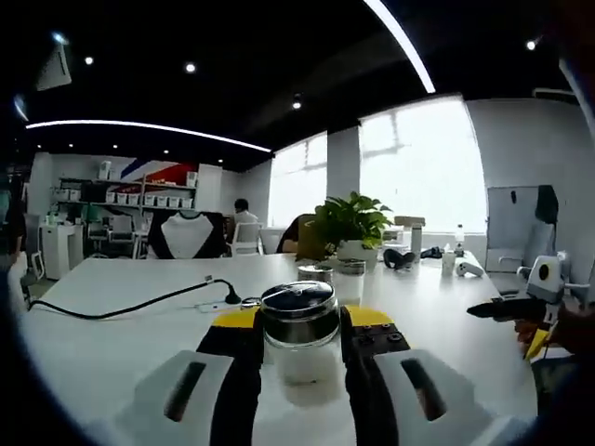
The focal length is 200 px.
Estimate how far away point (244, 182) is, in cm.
522.2
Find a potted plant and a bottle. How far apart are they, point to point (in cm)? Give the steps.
Potted plant: at (350, 227), depth ~ 91.3 cm
Bottle: at (459, 236), depth ~ 83.8 cm
Difference in the image plane ~ 65.2 cm
Depth difference = 91.3 - 83.8 = 7.5 cm
Total distance = sqrt(difference in the image plane**2 + depth difference**2) = sqrt(65.2**2 + 7.5**2) = 65.6 cm
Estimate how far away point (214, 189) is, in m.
4.671
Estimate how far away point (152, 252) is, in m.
0.809
